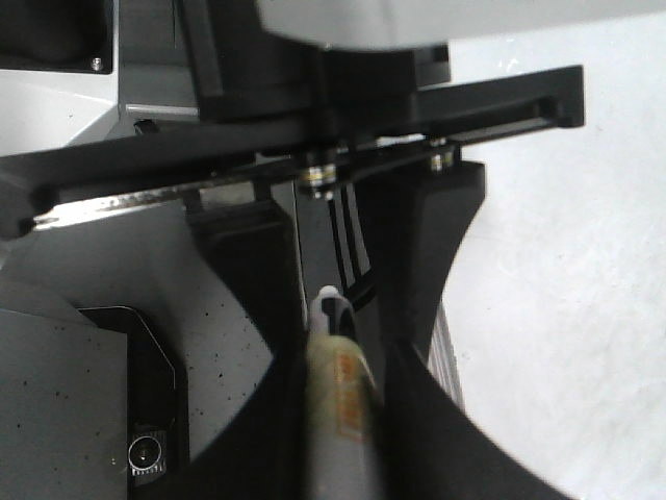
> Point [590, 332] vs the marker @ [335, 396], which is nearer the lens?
the marker @ [335, 396]
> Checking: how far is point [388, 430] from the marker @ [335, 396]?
approximately 11 millimeters
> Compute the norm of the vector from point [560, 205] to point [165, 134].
approximately 213 millimeters
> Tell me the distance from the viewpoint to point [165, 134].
approximately 105 millimeters
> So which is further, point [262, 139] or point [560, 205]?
point [560, 205]
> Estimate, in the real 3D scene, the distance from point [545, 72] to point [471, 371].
approximately 174 millimeters
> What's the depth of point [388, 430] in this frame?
approximately 78 millimeters
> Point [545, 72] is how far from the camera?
approximately 123 millimeters
